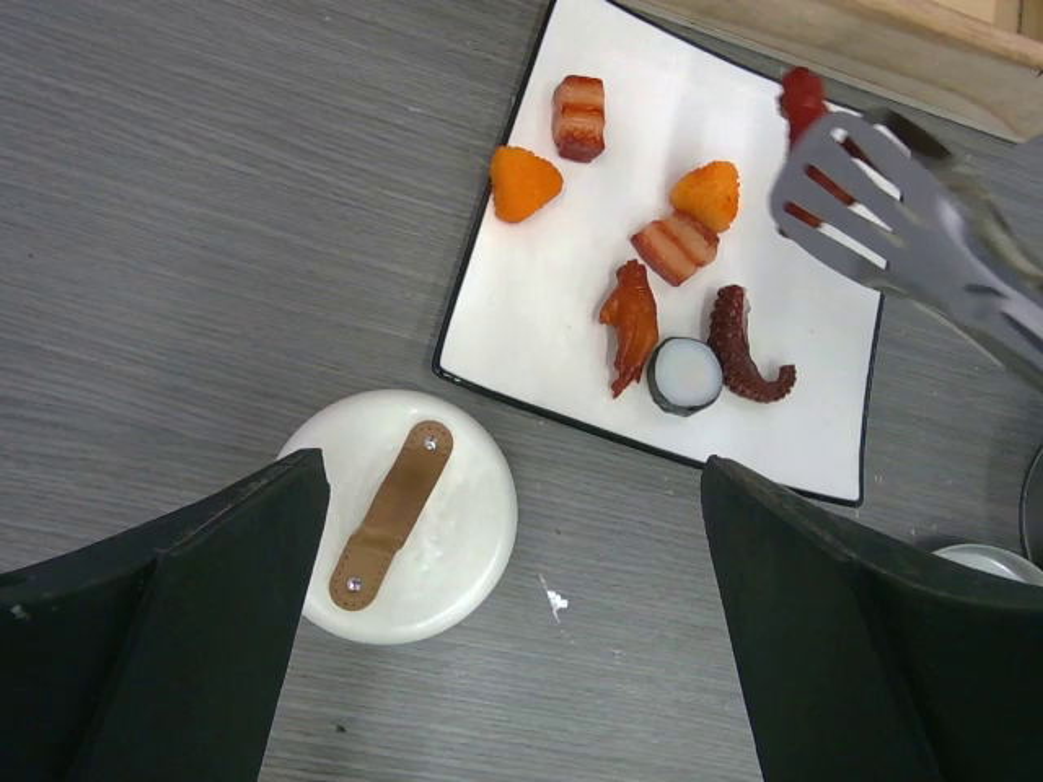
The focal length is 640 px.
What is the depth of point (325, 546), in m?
0.253
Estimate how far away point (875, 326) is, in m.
0.332
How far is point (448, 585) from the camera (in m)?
0.263
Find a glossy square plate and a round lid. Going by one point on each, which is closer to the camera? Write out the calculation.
Glossy square plate: at (554, 326), depth ≈ 29.8 cm
Round lid: at (400, 514), depth ≈ 24.4 cm
Compare the depths: 24.4 < 29.8
Closer: round lid
